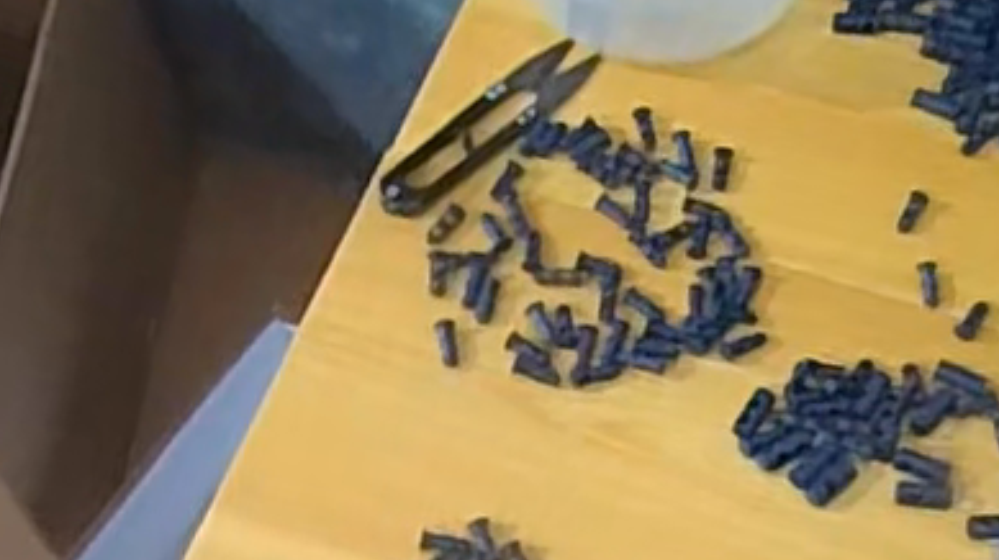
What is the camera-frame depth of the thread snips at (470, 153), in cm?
55.4
